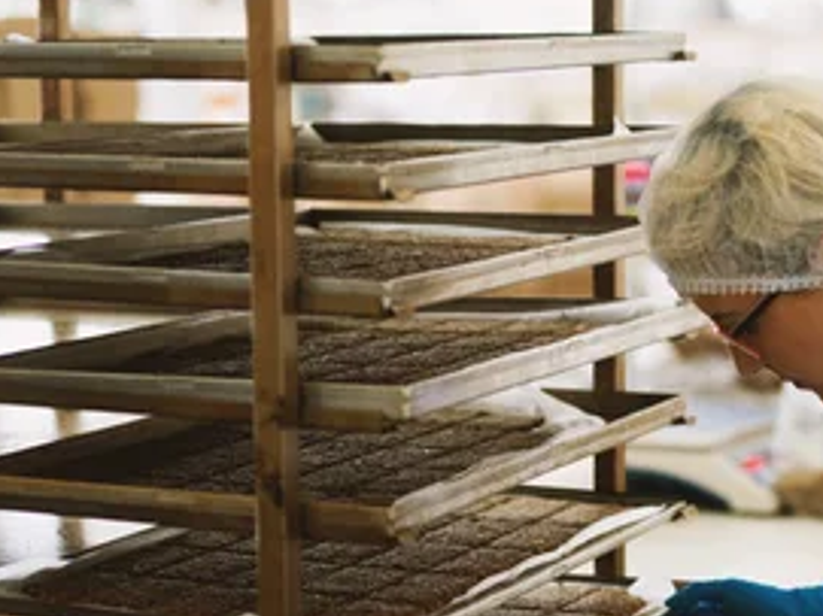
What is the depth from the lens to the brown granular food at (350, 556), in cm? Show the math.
Edges: (302, 551), (389, 553)
Actual size parallel to the image plane ≈ 9.2 cm
Apparent size = sqrt((389 - 302)^2 + (553 - 551)^2) = 87 px
Focal length ≈ 2040 px
Distance from the camera = focal length * actual size / apparent size = 2040 * 9.2 / 87 = 215.7 cm
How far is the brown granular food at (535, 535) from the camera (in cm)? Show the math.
Edges: (505, 544), (573, 530)
Actual size parallel to the image plane ≈ 7.4 cm
Apparent size = sqrt((573 - 505)^2 + (544 - 530)^2) = 69 px
Distance from the camera = focal length * actual size / apparent size = 2040 * 7.4 / 69 = 218.8 cm
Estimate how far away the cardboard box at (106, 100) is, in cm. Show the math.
Edges: (71, 101), (140, 101)
Actual size parallel to the image plane ≈ 13.0 cm
Apparent size = 140 - 71 = 69 px
Distance from the camera = focal length * actual size / apparent size = 2040 * 13.0 / 69 = 384.3 cm
